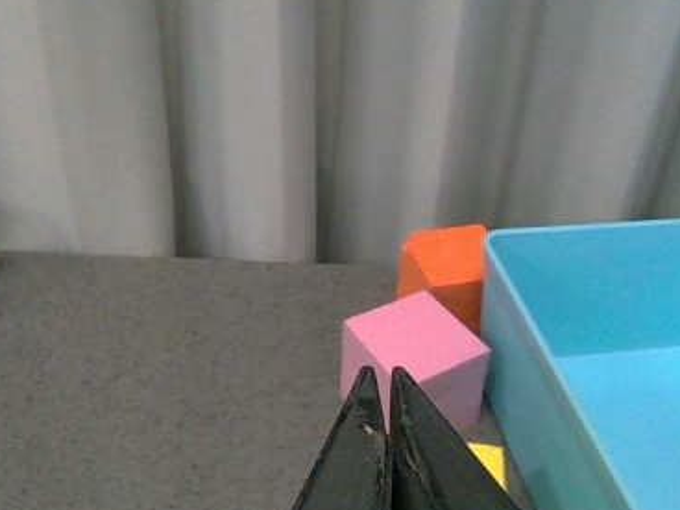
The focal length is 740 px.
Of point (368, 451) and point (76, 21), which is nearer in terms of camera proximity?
point (368, 451)

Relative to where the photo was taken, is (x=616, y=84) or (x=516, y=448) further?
(x=616, y=84)

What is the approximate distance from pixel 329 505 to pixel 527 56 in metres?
0.530

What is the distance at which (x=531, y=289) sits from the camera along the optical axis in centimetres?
45.4

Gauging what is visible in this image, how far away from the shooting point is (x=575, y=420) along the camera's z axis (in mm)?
322

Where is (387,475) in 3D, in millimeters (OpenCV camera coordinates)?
(5, 24, 81)

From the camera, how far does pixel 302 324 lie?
51.7 cm

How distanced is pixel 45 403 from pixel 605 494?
320 mm

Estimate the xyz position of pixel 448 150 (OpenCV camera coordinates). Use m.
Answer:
(0.078, -0.076, 0.537)

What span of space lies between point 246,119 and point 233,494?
0.251m

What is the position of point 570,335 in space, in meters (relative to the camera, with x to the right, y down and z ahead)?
(0.147, 0.051, 0.482)

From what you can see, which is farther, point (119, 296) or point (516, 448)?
point (119, 296)

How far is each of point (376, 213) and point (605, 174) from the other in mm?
176

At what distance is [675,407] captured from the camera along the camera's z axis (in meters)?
0.459

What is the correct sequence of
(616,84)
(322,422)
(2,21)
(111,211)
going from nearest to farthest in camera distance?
(322,422) → (2,21) → (616,84) → (111,211)

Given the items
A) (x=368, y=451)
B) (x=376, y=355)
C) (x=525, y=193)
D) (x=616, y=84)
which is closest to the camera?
(x=368, y=451)

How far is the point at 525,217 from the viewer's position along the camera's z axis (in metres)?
0.623

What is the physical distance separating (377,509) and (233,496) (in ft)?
1.122

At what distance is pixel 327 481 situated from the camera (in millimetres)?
78

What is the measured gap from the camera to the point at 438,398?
401 mm

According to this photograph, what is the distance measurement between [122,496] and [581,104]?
1.332 feet

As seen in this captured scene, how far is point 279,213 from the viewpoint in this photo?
55.5 centimetres

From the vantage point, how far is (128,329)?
0.503 m
